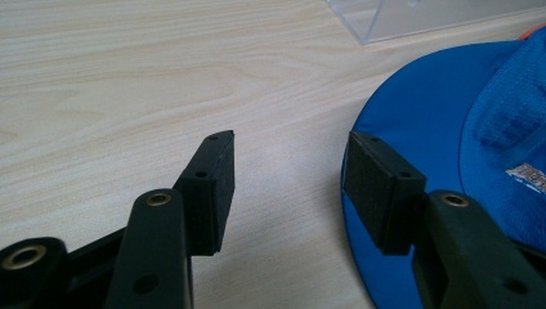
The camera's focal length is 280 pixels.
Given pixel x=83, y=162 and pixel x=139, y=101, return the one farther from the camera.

pixel x=139, y=101

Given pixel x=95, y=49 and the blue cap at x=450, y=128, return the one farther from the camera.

pixel x=95, y=49

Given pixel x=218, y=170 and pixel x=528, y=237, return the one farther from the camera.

pixel x=528, y=237

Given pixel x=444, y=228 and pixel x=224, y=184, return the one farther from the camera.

pixel x=224, y=184

